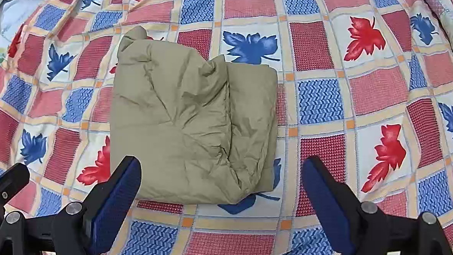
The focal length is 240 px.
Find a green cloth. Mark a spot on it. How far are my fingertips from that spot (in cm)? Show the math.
Where the fingertips would meet: pixel (222, 162), depth ≈ 12.9 cm
Green cloth: pixel (200, 126), depth ≈ 36.4 cm
Ahead = object depth − fingertip depth = 36.4 − 12.9 = 23.5 cm
Right of the fingertips ≈ -3.3 cm
Down from the fingertips ≈ 0.9 cm
Straight-line distance = √(ahead² + right² + down²) = √(23.5² + (-3.3)² + 0.9²) = 23.7 cm
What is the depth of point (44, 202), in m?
0.425
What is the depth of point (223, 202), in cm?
30.4
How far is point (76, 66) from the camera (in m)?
0.591
